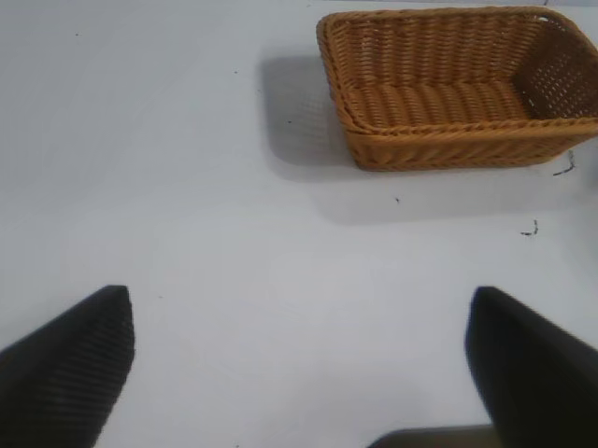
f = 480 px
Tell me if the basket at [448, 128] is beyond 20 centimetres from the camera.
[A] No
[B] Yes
B
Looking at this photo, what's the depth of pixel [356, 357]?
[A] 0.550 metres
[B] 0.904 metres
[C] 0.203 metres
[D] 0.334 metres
D
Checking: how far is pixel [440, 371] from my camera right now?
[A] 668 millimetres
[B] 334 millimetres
B
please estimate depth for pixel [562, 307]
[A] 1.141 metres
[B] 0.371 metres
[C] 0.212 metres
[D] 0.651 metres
B
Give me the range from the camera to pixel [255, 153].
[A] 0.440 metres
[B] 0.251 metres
A
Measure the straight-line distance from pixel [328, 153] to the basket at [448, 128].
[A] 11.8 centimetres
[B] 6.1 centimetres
A
